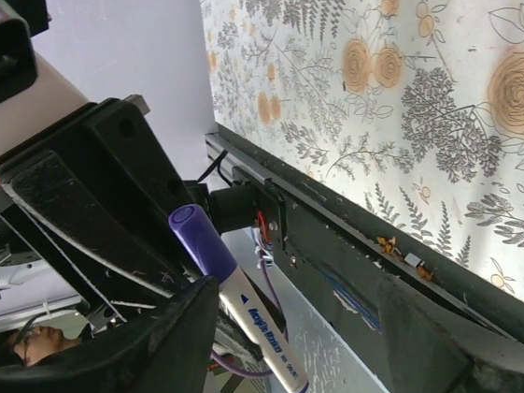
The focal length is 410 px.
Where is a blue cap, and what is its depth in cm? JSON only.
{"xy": [190, 225], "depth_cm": 13.7}
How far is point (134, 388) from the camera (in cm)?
7.0
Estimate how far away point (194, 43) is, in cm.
76.1
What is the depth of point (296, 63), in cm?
40.0
